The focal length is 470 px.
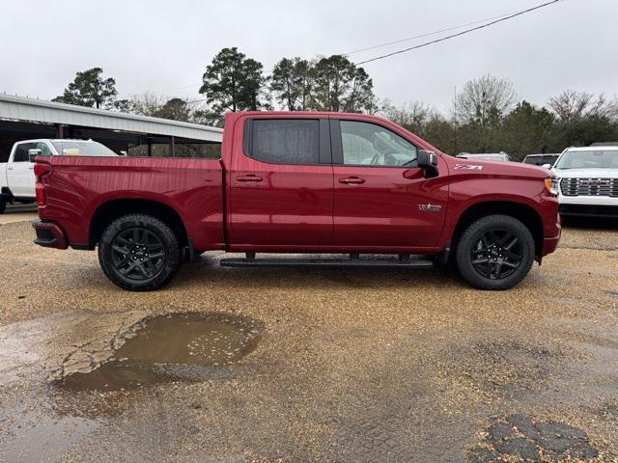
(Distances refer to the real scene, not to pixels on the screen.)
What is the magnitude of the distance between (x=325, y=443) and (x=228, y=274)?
374cm

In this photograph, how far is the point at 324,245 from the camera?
17.0 feet

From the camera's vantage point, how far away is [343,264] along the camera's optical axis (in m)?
5.17

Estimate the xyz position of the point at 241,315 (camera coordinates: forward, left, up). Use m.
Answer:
(4.52, 0.64, -0.80)

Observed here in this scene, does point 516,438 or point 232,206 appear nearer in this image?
point 516,438

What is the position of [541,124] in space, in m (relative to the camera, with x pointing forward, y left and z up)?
(40.59, -19.85, 9.12)

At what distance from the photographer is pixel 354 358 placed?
3.59 meters

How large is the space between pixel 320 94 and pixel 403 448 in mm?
44534

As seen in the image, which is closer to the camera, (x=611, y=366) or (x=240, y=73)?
(x=611, y=366)

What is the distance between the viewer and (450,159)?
16.8 feet

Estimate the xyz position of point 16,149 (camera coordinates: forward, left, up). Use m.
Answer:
(13.41, 8.25, 2.33)

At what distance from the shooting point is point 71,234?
5.16 m

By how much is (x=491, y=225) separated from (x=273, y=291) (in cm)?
249

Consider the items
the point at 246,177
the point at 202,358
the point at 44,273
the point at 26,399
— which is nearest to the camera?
the point at 26,399

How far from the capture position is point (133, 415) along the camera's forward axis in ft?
9.29

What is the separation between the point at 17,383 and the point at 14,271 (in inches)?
146

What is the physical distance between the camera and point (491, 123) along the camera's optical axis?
41.2 metres

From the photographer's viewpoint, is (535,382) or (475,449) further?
(535,382)

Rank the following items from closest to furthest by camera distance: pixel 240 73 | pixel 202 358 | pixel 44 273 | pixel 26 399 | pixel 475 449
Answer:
1. pixel 475 449
2. pixel 26 399
3. pixel 202 358
4. pixel 44 273
5. pixel 240 73

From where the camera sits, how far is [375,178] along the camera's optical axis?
16.4 feet

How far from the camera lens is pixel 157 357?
142 inches

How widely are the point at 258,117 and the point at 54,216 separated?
8.04ft

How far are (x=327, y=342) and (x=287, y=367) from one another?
21.5 inches
